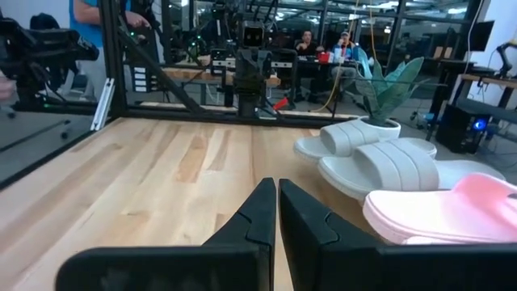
Is the slide seen at <388, 165> to the gripper's left or to its right?
Answer:
right
Lateral shift needed to align the end effector with the broad strap seen at <343, 136>? (in m) Count right as positive.
Answer:
0.134
